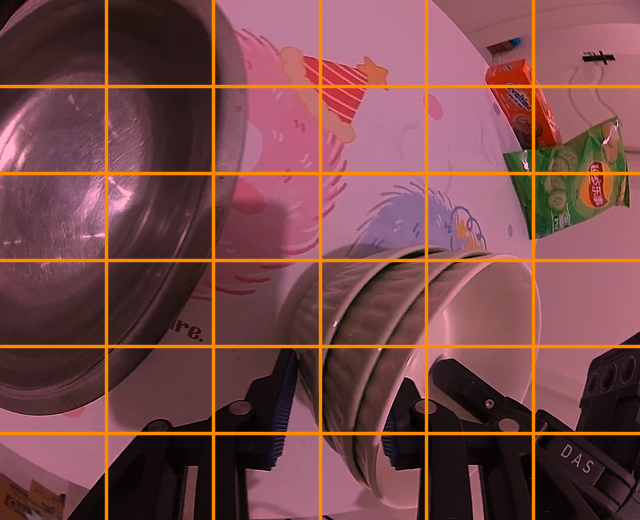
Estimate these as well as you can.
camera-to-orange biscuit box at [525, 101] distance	224 millimetres
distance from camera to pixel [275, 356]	153 millimetres
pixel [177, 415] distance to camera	126 millimetres
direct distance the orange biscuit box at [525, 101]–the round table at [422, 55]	151 millimetres
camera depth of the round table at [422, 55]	191 millimetres
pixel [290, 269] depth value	154 millimetres
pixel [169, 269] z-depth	77 millimetres
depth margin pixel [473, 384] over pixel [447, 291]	47 millimetres
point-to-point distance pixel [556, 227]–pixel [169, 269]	388 millimetres
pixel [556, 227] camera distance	257 millimetres
